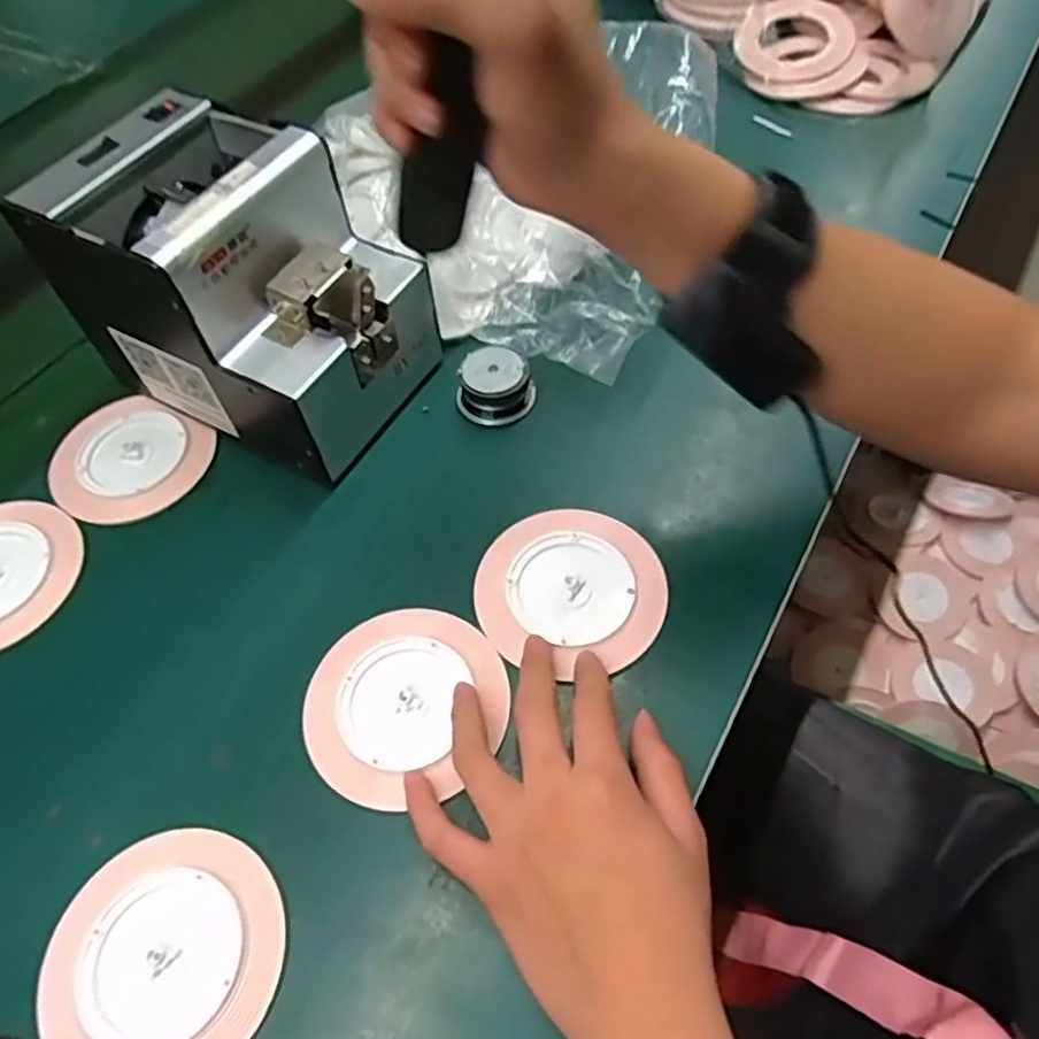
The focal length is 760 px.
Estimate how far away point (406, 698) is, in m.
0.378
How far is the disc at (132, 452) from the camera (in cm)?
47.9
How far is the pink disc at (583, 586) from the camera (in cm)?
41.1
